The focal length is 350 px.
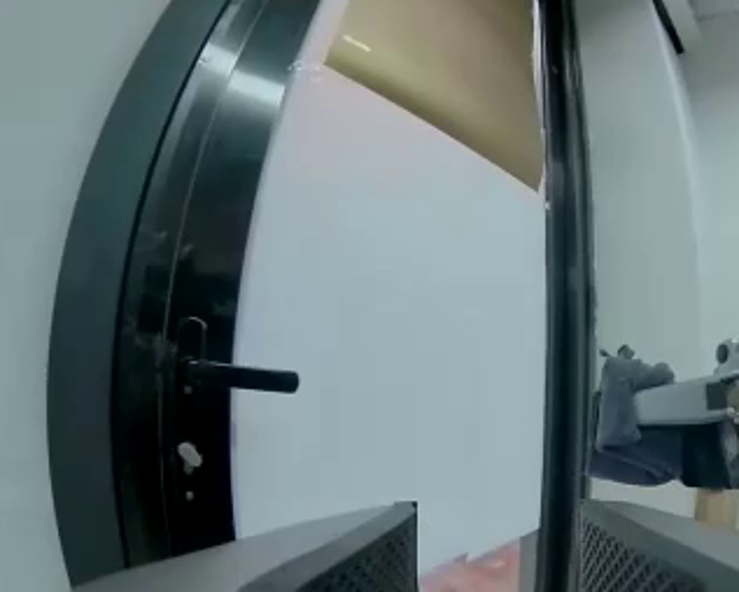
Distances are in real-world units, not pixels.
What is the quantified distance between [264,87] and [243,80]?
3.0cm

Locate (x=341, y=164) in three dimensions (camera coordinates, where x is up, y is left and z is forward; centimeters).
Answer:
(19.4, 4.7, 53.3)

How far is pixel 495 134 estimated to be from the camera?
69.5 cm

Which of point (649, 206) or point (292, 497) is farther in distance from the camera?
point (649, 206)

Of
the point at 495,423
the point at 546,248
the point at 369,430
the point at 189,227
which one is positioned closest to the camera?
the point at 189,227

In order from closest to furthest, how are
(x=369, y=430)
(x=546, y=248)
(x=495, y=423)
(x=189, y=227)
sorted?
(x=189, y=227) → (x=369, y=430) → (x=495, y=423) → (x=546, y=248)

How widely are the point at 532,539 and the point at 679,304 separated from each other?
2.172 ft

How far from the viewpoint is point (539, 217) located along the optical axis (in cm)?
74.6

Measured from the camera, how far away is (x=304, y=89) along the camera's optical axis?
1.694ft

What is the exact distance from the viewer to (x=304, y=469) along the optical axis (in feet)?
1.468

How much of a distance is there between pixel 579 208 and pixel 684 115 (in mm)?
421

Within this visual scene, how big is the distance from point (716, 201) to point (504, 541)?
1.194 m

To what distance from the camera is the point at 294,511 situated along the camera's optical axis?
1.413 feet

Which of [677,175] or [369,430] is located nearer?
[369,430]

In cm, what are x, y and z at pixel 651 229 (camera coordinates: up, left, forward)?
(18.3, -64.4, 65.3)

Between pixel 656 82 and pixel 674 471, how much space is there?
107.8 centimetres

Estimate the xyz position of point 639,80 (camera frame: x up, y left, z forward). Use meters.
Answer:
(0.666, -0.710, 0.748)

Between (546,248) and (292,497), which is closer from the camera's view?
(292,497)

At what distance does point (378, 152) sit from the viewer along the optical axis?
1.857 ft

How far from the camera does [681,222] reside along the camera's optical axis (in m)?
0.597

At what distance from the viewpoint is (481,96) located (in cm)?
68.4

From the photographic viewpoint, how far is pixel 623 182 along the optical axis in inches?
28.87
